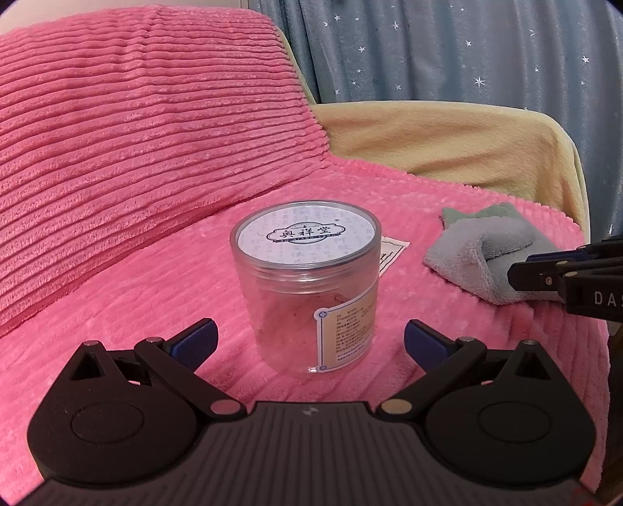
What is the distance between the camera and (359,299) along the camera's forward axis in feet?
0.490

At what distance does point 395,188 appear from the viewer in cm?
45.4

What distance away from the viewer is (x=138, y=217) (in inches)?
12.84

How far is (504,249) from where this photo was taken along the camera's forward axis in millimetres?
212

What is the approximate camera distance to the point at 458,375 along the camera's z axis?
74mm

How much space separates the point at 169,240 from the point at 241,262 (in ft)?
0.901

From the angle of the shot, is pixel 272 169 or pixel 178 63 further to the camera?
pixel 272 169

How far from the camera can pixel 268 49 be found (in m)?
0.496

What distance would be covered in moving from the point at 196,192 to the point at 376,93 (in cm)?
58.7

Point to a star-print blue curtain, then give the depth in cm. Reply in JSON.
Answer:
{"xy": [467, 51], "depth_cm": 50.3}

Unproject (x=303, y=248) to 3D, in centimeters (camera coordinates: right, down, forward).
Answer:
(-0.5, -0.5, 14.9)

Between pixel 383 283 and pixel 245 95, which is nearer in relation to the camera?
pixel 383 283

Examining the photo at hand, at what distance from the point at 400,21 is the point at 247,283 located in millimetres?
780

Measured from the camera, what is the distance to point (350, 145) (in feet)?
1.956

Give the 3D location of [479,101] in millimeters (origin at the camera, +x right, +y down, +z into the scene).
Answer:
(407, -384, 558)

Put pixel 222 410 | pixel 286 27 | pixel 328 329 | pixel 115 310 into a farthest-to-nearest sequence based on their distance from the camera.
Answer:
pixel 286 27, pixel 115 310, pixel 328 329, pixel 222 410

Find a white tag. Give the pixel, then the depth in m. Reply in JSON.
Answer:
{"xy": [393, 253], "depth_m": 0.286}

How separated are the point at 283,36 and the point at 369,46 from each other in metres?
0.244

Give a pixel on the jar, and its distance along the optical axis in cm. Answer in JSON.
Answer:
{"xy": [308, 288], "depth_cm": 13.6}

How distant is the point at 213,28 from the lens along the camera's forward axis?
396mm
